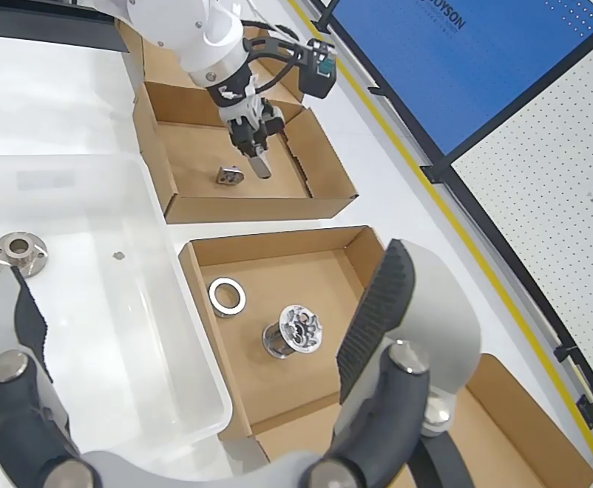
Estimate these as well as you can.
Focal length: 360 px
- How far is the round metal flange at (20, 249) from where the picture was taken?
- 324 millimeters.
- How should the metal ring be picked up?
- Grip it gently by its outer rim.
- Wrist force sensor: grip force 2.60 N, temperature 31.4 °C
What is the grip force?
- 2.60 N
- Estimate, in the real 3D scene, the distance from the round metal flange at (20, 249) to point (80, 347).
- 121 millimeters.
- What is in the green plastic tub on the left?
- The tub is white rather than green, and it holds a round metal flanged part.
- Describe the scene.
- Several open cardboard boxes and a white plastic tub sit on a white work surface, with a few metal parts inside them. A white robot arm reaches over one box, while the camera's own gripper fingers frame the foreground. A blue panel and a white pegboard stand along the right side.
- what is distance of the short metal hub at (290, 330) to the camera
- 398 millimeters.
